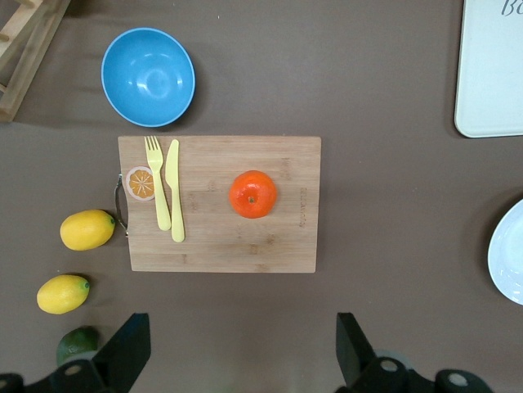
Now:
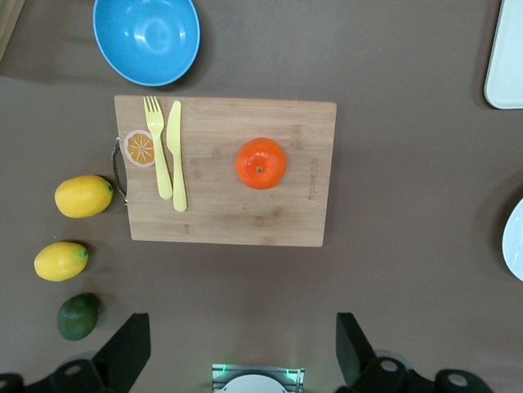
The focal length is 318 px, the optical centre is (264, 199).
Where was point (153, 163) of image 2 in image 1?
[152, 196]
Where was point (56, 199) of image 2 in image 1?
[61, 232]
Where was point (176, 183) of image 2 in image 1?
[175, 215]
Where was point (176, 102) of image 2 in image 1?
[174, 141]
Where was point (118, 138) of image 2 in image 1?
[120, 175]
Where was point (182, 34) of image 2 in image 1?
[180, 81]
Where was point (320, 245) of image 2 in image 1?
[313, 271]
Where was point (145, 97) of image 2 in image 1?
[145, 137]
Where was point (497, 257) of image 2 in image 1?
[485, 277]
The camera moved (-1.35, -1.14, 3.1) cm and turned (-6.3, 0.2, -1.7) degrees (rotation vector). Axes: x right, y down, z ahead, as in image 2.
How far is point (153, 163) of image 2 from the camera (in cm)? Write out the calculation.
In image 1: (152, 196)
Lens distortion: small
Corrected for the turn = (152, 196) rotated by (6.3, -0.2, 1.7) degrees = (151, 157)
Disparity in y = 157 - 163 = -6 px, too small to triangulate
Estimated depth ≈ 49.4 cm
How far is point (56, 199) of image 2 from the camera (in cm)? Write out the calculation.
In image 1: (61, 232)
Lens distortion: small
Corrected for the turn = (61, 232) rotated by (6.3, -0.2, 1.7) degrees = (60, 191)
Disparity in y = 191 - 199 = -8 px, too small to triangulate
Estimated depth ≈ 48.2 cm
